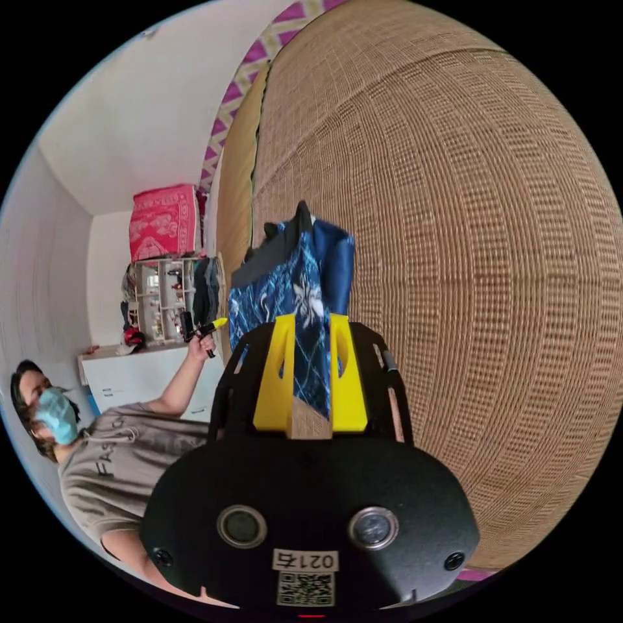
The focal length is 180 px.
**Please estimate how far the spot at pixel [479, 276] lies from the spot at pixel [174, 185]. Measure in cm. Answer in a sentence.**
The direct distance between the spot at pixel [479, 276] and the spot at pixel [174, 185] works out to 276.6 centimetres.

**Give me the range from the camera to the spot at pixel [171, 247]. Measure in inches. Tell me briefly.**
The depth of the spot at pixel [171, 247] is 67.2 inches.

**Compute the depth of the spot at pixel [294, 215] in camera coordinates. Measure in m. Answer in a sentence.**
Seen from the camera, the spot at pixel [294, 215] lies at a depth of 0.300 metres.

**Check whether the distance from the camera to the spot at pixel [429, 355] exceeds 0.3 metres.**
No.

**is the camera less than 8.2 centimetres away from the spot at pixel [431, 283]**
No.

